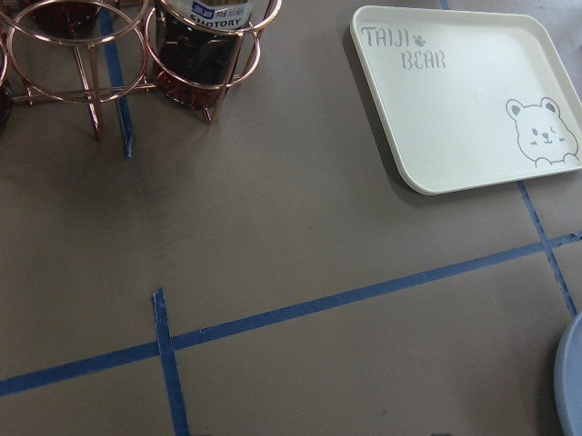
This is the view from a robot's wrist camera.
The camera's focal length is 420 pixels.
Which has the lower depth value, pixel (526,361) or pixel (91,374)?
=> Pixel (91,374)
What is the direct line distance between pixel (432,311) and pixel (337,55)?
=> 0.270 meters
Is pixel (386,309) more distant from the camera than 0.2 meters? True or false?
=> True
